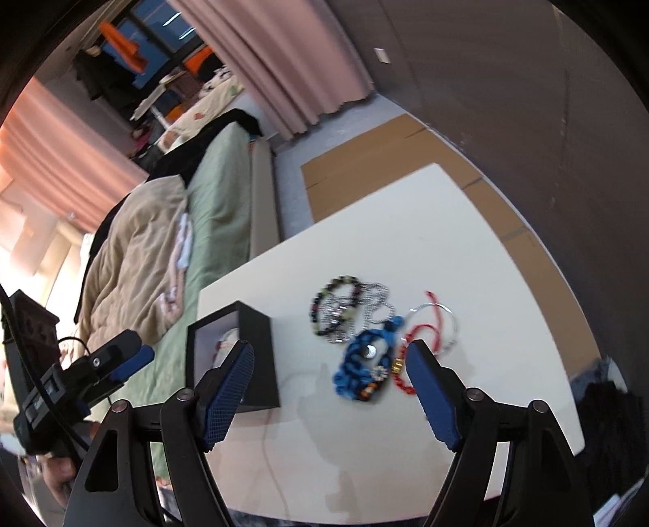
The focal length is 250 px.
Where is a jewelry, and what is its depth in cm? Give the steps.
Location: (355, 381)
Edges: (348, 345), (390, 366)
Size in pixels = √((390 − 348)² + (366 − 345)²) = 47 px
Real size ≈ 4.3 cm
Distance from the camera = focal length × real size ÷ size in pixels = 250 × 4.3 ÷ 47 = 22.9 cm
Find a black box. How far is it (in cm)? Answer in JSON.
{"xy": [203, 333], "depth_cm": 30.6}
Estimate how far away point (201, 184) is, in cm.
74.6
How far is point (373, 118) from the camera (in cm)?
123.0
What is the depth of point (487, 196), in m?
0.693
